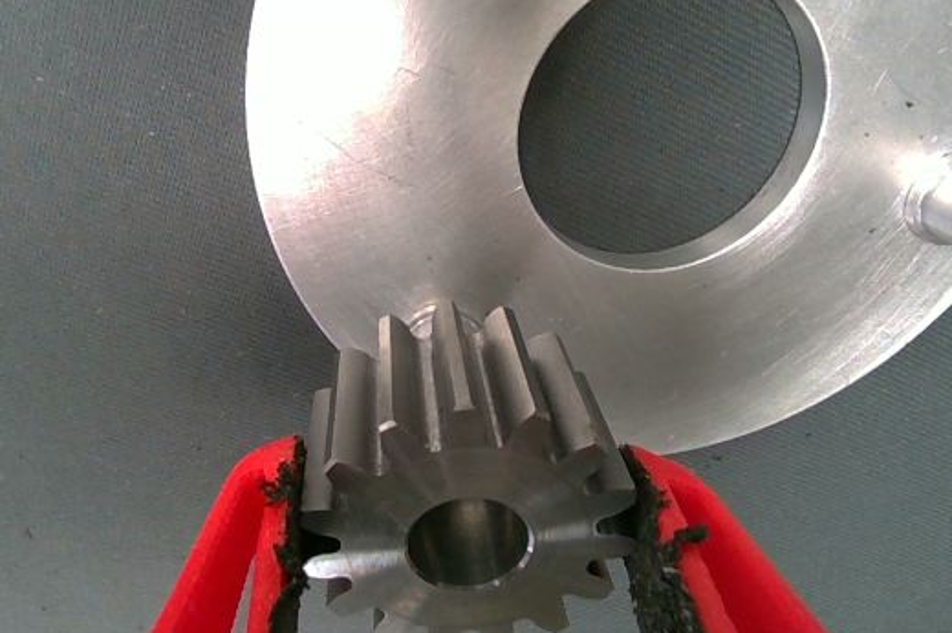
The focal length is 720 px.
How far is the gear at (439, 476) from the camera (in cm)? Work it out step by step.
True span ≈ 3.8 cm
Endpoints: (306, 468), (632, 490)
Apparent span = sqrt((632 - 306)^2 + (490 - 468)^2) = 327 px
Depth = focal length * true span / apparent span = 720 * 3.8 / 327 = 8.4 cm
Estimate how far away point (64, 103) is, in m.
0.115
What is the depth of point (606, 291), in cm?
13.0
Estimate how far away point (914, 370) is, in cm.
14.9
